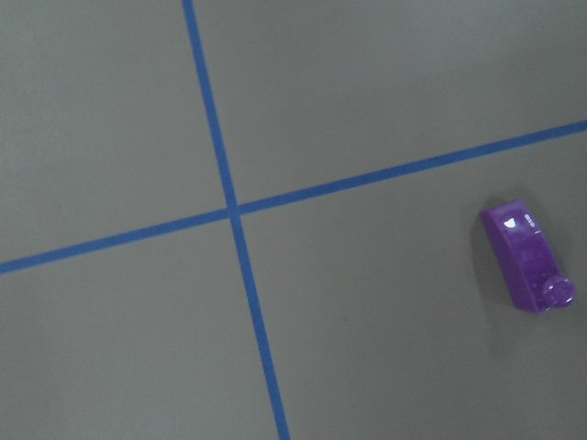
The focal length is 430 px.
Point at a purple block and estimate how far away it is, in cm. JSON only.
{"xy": [537, 284], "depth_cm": 35.6}
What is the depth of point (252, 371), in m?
0.392
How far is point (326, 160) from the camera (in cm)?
41.2
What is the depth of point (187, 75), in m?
0.419
